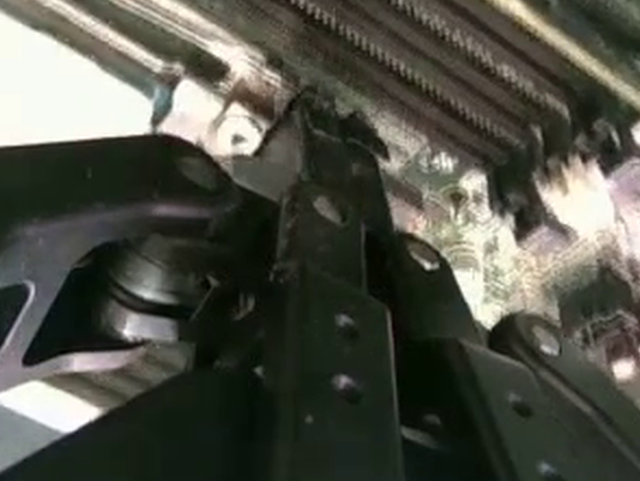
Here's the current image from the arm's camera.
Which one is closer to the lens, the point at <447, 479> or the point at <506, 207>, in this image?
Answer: The point at <447, 479>
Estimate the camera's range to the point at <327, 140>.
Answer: 14.3 centimetres
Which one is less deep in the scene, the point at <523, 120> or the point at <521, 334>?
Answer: The point at <521, 334>
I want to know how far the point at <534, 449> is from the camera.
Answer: 8.7 centimetres
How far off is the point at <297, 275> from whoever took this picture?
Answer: 9.6 centimetres
